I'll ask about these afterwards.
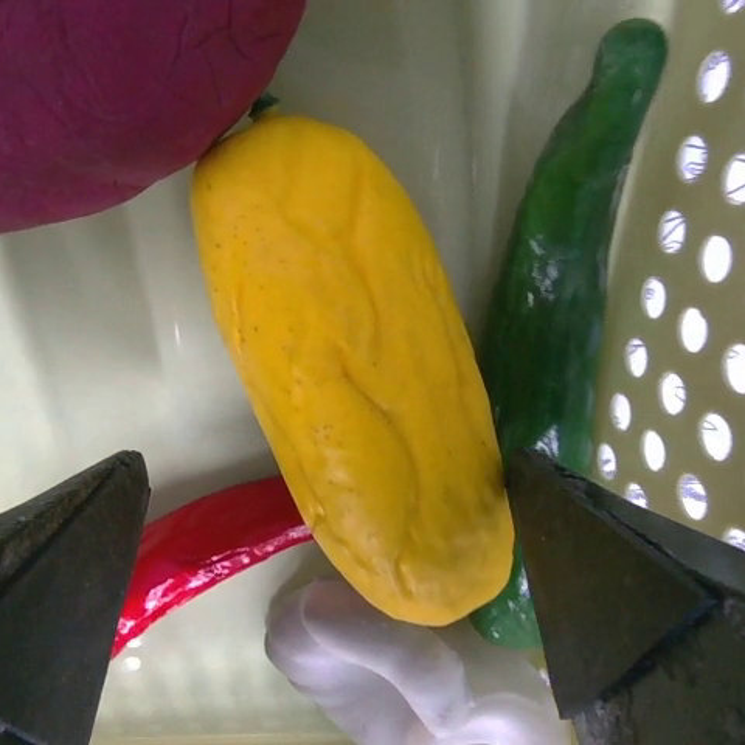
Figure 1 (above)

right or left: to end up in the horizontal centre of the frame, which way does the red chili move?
right
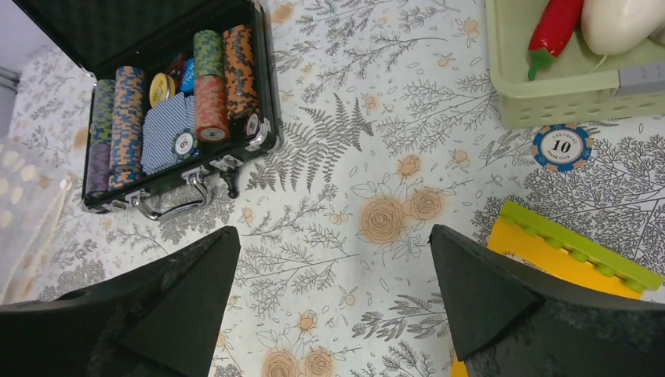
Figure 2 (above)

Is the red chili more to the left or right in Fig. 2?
right
